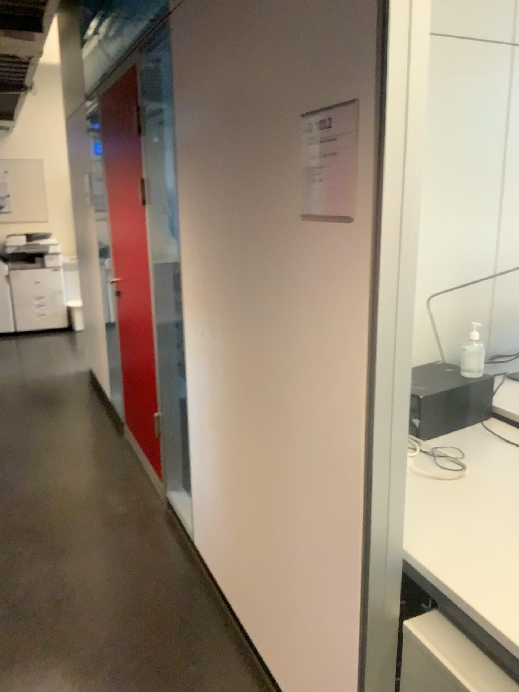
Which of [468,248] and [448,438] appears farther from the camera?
[468,248]

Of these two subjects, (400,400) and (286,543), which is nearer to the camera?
(400,400)

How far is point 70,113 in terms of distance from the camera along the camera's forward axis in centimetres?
392

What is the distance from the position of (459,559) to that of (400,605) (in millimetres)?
169

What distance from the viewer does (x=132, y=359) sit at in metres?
3.14

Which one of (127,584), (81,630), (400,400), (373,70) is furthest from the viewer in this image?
(127,584)

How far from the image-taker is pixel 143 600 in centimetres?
228

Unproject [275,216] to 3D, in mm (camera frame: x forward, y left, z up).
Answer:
(1396, -42, 293)

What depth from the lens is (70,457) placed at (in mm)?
3559

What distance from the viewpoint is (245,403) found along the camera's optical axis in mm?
1716

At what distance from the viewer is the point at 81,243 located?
4199 mm

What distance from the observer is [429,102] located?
239 centimetres

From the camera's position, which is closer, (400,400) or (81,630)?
(400,400)

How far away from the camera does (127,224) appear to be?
2.88m

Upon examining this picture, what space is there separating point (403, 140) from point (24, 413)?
3.92m

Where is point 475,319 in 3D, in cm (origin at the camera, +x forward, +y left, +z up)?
(263, -98, 9)

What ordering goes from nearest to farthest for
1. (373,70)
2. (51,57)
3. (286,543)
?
(373,70), (286,543), (51,57)

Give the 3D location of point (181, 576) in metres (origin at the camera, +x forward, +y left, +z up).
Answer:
(2.42, 0.32, -0.99)

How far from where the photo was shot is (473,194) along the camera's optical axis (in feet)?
8.49

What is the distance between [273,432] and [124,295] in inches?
69.5

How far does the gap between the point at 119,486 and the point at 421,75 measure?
8.89 feet

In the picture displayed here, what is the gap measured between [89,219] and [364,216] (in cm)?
332

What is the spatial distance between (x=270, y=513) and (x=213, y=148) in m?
1.08
